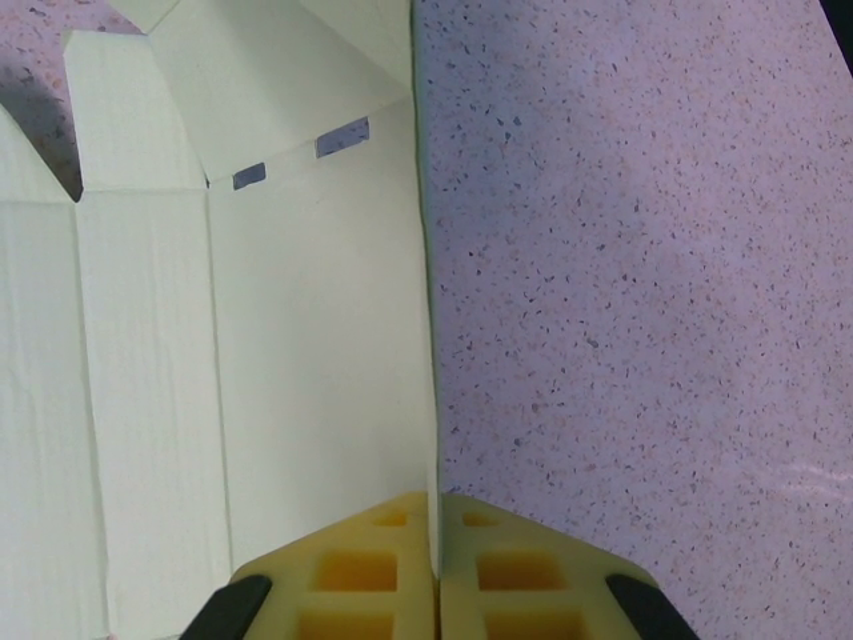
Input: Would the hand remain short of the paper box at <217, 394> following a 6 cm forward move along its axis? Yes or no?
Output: Yes
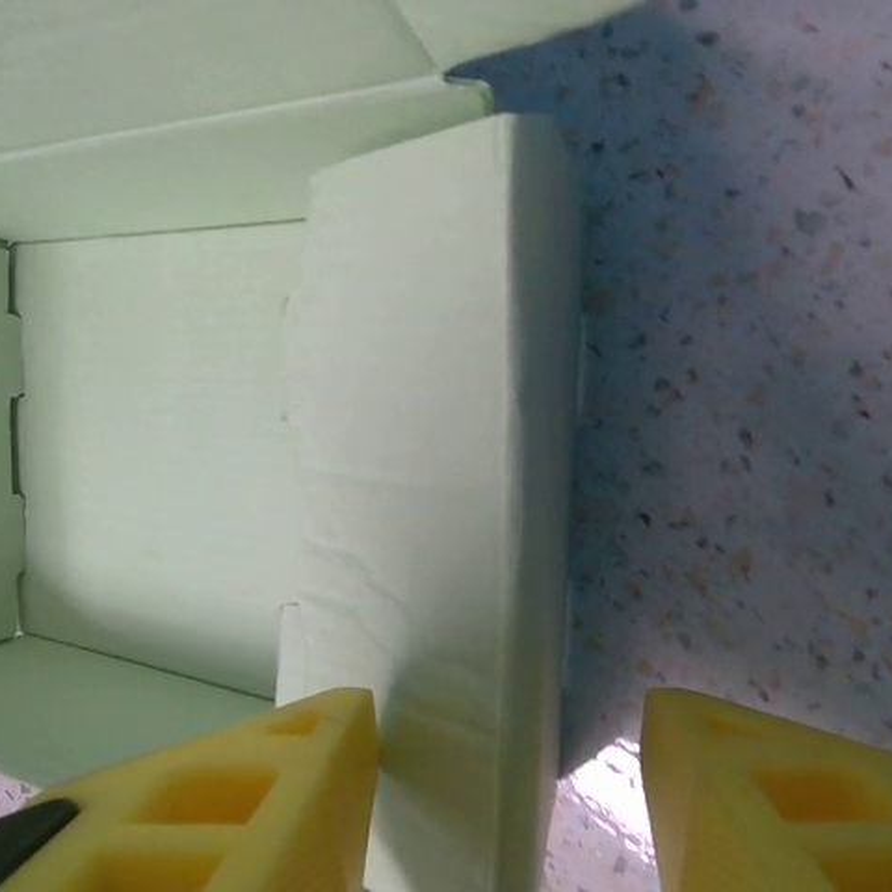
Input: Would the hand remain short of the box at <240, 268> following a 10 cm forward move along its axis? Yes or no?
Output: No
